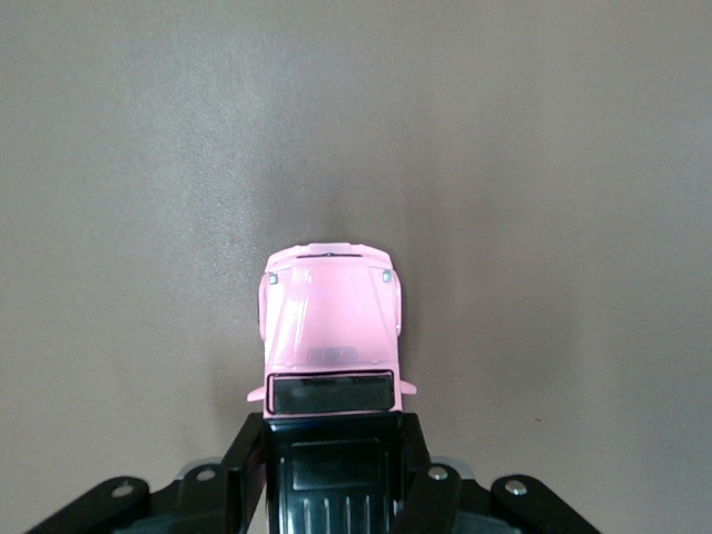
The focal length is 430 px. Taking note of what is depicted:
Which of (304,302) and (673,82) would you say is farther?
(673,82)

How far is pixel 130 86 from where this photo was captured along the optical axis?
0.516 ft

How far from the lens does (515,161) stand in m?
0.169

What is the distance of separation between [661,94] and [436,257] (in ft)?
0.363

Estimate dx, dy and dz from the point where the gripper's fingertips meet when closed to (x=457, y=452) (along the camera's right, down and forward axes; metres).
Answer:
(0.051, 0.013, 0.015)

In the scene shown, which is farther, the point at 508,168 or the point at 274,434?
the point at 508,168

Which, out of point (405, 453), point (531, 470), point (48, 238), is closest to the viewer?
point (405, 453)

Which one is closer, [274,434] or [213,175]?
[274,434]

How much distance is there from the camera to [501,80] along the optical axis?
165 mm

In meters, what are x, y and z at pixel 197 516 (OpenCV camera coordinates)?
(-0.035, 0.052, 0.091)

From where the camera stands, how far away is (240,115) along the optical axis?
161 millimetres

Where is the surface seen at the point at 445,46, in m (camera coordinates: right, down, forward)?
(0.033, -0.086, 0.163)

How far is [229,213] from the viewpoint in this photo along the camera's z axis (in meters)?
0.164

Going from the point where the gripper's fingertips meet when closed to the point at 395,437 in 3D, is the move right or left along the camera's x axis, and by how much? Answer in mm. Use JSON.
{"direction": "right", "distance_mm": 22}

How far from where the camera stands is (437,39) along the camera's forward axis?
162 millimetres

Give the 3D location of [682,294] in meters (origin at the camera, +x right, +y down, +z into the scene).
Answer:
(0.135, 0.009, 0.179)

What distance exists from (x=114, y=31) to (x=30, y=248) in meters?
0.086

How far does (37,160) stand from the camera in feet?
0.517

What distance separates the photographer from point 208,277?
16.6cm

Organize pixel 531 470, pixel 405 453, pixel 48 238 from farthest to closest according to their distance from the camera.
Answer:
pixel 531 470 > pixel 48 238 > pixel 405 453

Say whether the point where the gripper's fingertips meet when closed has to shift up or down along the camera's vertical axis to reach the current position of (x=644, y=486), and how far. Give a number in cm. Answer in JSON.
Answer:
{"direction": "down", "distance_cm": 3.2}

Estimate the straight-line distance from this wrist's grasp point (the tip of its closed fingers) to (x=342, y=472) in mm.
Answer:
34

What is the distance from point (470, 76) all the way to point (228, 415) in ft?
0.535

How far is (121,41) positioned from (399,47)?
0.102m

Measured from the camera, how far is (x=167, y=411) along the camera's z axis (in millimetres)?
170

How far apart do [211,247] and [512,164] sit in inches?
4.77
